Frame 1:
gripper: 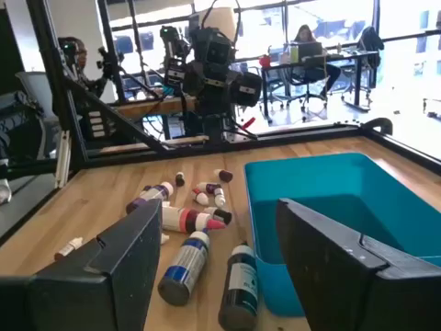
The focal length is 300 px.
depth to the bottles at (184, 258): 33.3 cm
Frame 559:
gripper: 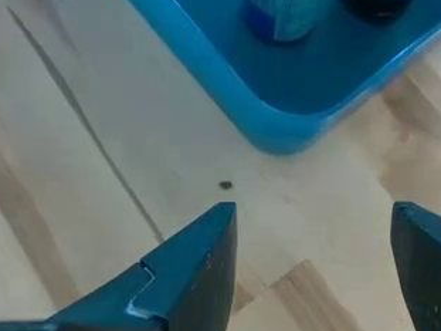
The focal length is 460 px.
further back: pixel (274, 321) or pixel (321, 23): pixel (321, 23)
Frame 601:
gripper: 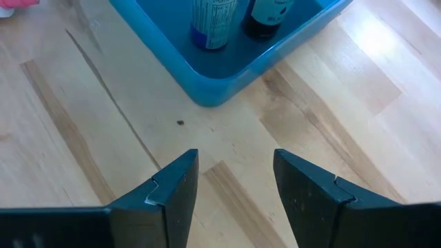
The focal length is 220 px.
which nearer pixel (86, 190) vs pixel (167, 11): pixel (86, 190)
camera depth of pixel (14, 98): 16.7 cm
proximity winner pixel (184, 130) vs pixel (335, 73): pixel (184, 130)
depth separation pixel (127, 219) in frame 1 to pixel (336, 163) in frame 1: 39.3 cm
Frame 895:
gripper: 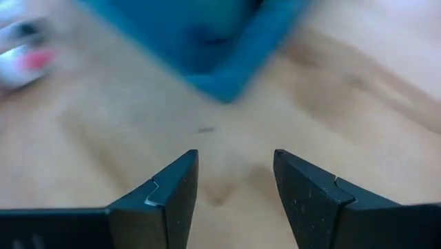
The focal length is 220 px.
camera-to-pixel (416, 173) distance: 13.3 cm
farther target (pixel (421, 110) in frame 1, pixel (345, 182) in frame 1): pixel (421, 110) in frame 1
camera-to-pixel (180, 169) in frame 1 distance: 68.0 cm
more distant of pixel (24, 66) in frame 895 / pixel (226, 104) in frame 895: pixel (24, 66) in frame 895
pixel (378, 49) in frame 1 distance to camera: 368.1 cm
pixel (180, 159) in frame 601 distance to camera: 9.2 cm
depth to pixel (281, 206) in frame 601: 16.8 cm
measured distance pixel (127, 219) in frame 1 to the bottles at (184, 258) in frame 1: 26.4 cm
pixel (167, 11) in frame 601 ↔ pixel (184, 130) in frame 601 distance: 11.5 cm
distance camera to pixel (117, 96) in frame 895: 18.5 cm
